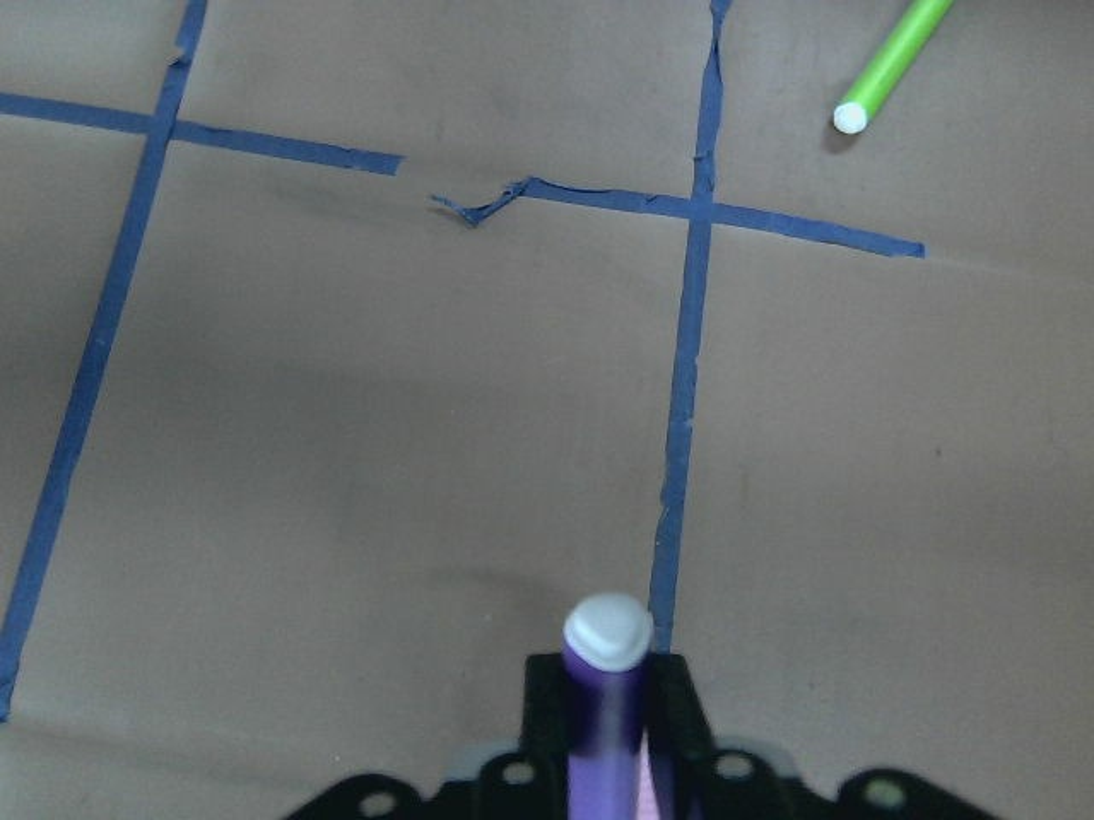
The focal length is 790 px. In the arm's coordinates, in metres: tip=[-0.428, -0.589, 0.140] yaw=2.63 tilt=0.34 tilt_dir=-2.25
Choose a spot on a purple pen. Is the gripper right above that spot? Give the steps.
Purple pen: at (609, 627)
Spot straight below the gripper: (612, 697)
Gap right in the image: about -0.002 m
Gap up in the image: about 0.015 m
Image right, in the arm's axes = (cos(yaw), sin(yaw)) = (cos(2.63), sin(2.63)) = (-0.872, 0.490)
Image up, in the arm's axes = (-sin(yaw), cos(yaw)) = (-0.490, -0.872)
Move = gap right * image right + gap up * image up = -0.002 * (-0.872, 0.490) + 0.015 * (-0.490, -0.872) = (-0.006, -0.014) m
New position = tip + move = (-0.428, -0.589) + (-0.006, -0.014) = (-0.434, -0.603) m
Length of the move = sqrt((-0.006)^2 + (-0.014)^2) = 0.015 m
Lined up (within 0.02 m)? 0.015 < 0.02, so yes
